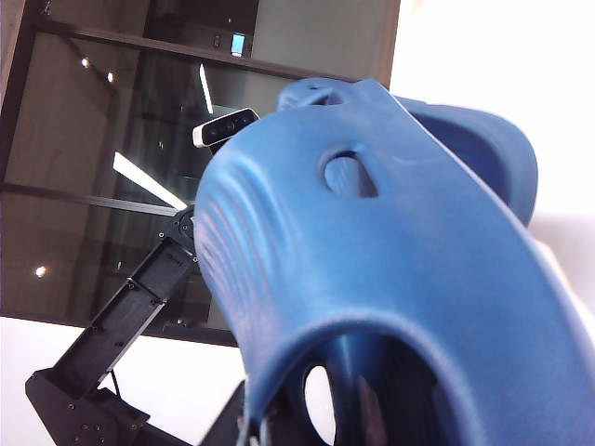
Of the spot at (x=66, y=199) and the spot at (x=166, y=398), the more remote from the camera is the spot at (x=66, y=199).
The spot at (x=188, y=213) has a depth from the camera of fifty-two centimetres.
The spot at (x=176, y=104) lies at roughly two hundred ninety-four centimetres from the camera.
Weighing the spot at (x=97, y=347) against the spot at (x=8, y=291) for camera distance, the nearer is the spot at (x=97, y=347).
Measured in 3D, the distance from the spot at (x=97, y=347) to the spot at (x=166, y=398) is fifty-seven centimetres.
